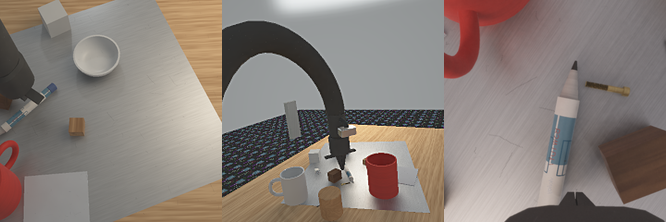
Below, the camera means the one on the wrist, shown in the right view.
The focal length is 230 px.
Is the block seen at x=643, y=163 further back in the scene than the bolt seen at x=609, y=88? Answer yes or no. No
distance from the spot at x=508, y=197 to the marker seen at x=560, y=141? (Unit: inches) 2.2 inches
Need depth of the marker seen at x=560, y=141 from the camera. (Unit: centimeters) 13.9 centimeters
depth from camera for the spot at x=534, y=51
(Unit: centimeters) 15.0 centimeters
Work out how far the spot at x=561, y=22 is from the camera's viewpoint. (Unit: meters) 0.148 meters
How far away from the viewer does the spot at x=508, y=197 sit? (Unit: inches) 6.2 inches
